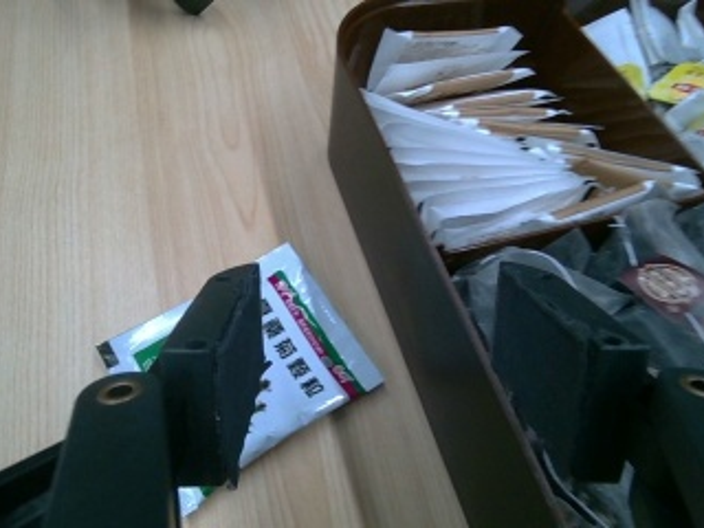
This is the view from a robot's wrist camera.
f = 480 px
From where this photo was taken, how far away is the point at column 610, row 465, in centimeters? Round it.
7
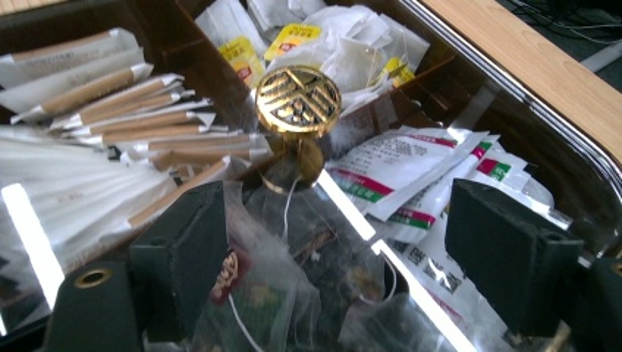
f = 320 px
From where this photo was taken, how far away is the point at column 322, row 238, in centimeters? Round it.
13
